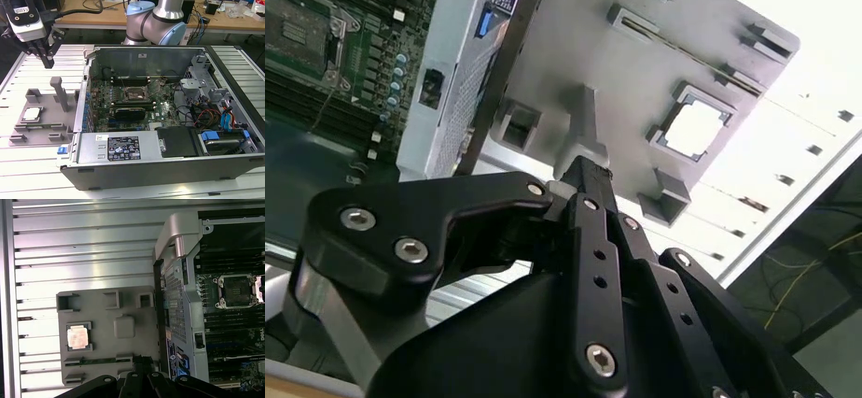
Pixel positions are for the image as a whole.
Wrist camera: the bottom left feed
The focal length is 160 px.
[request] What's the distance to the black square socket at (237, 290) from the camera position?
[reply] Around 36.1 cm
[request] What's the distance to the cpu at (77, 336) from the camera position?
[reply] Around 34.9 cm
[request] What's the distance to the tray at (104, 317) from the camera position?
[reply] Around 36.7 cm
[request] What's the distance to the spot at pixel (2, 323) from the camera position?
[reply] Around 36.5 cm
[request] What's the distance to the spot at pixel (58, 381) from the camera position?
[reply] Around 36.6 cm
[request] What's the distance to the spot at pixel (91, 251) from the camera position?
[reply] Around 37.9 cm
